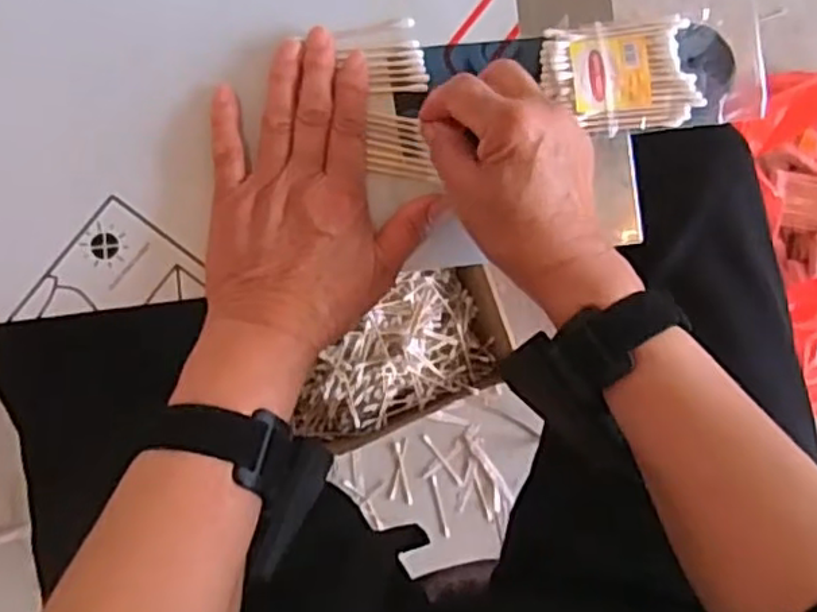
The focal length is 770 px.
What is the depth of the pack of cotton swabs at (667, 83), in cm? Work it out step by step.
Opposite edges: (540, 82), (762, 60)
Physical size ≈ 12.8 cm
Size in the image = sqrt((762 - 540)^2 + (82 - 60)^2) = 223 px
Distance from the camera = focal length * physical size / size in the image = 770 * 12.8 / 223 = 44.2 cm
